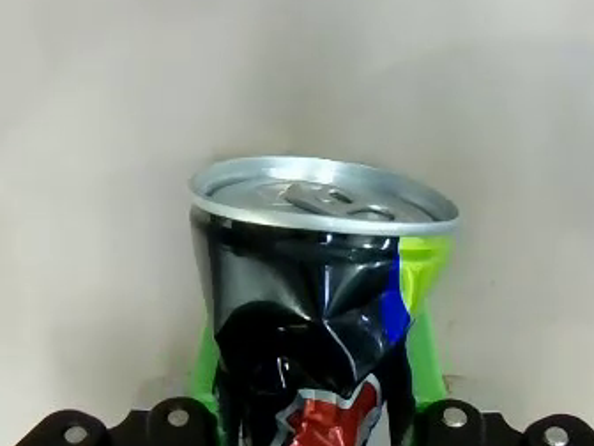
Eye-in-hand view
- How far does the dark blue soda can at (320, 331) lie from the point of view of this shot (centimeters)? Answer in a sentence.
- In this image, the depth of the dark blue soda can at (320, 331) is roughly 10.9 centimeters.
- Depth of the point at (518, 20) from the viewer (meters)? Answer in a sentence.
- Measured from the camera, the point at (518, 20) is 0.128 meters away.
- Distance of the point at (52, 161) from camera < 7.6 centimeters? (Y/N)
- N.
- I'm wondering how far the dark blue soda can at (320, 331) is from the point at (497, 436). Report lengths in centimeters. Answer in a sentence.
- From the point at (497, 436) to the dark blue soda can at (320, 331) it is 3.9 centimeters.
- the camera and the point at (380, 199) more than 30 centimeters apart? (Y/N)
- N.
